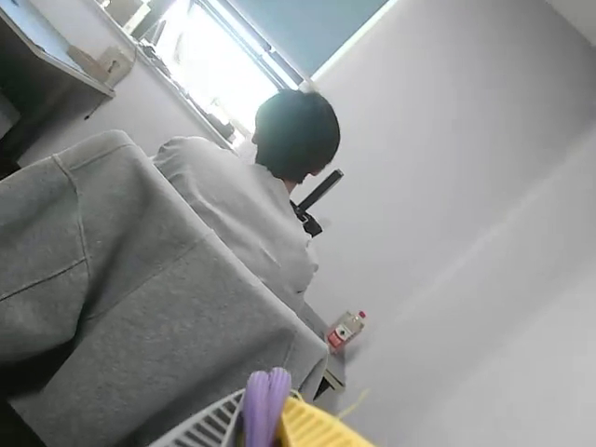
<question>Where along the depth axis is pixel (50, 425), counting from the camera? Use cm. No need to be exact.</question>
<answer>44 cm.</answer>
<question>Find out if pixel (42, 419) is farther than 20 cm from the camera</question>
<answer>Yes.</answer>
<question>Give the 3D distance separating pixel (42, 419) and pixel (30, 362). Use cm. No need to be exact.</question>
<answer>6 cm.</answer>
<question>When you look at this photo, can you tell me which of the two, pixel (345, 135) or pixel (30, 362), is positioned farther away from the camera that took it?</question>
<answer>Pixel (345, 135).</answer>
<question>how far away is pixel (345, 135) from pixel (50, 425)
Use cm. No need to be exact.</question>
<answer>132 cm.</answer>
